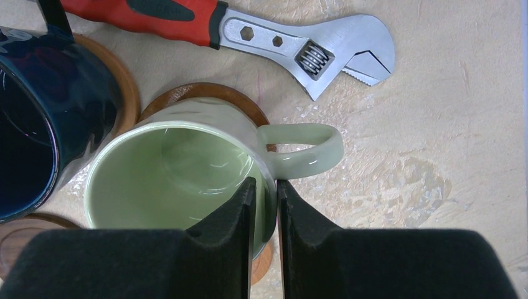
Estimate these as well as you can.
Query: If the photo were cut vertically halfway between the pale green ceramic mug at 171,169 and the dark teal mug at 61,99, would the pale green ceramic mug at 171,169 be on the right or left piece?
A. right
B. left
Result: A
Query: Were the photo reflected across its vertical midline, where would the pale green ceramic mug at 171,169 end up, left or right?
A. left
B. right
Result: B
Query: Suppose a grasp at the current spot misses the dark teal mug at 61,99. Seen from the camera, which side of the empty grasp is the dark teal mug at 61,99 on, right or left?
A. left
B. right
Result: A
